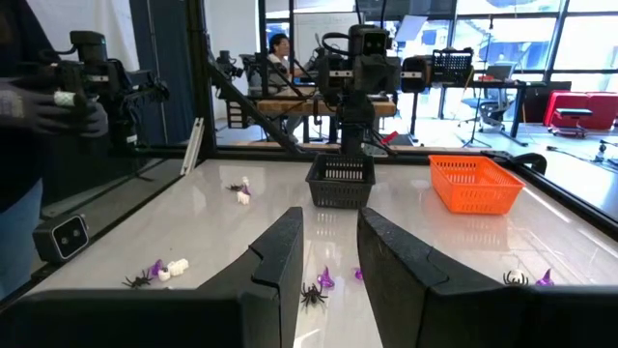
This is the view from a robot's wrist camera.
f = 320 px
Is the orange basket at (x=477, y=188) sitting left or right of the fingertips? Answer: Right.
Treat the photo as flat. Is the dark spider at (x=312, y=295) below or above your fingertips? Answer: Below.
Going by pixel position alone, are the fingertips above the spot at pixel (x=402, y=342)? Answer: Yes.
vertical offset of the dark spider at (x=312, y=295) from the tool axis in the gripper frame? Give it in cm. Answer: 17.4 cm down.
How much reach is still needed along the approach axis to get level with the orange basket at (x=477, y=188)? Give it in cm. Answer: 34.9 cm.
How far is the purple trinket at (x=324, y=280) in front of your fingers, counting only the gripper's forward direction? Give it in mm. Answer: 186 mm.
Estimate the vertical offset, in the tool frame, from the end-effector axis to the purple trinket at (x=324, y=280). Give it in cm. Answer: 17.4 cm down.
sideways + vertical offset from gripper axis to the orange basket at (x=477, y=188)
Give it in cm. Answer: 24.8 cm right, then 13.4 cm down.
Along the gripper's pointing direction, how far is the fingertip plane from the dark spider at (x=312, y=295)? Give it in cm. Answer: 16.3 cm.
